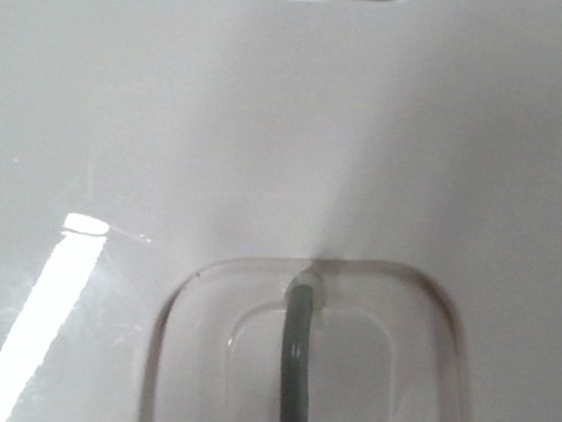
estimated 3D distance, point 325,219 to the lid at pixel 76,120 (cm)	8
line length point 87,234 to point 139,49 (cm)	5
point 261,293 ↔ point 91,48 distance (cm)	8
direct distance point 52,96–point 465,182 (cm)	12
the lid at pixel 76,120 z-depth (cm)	17
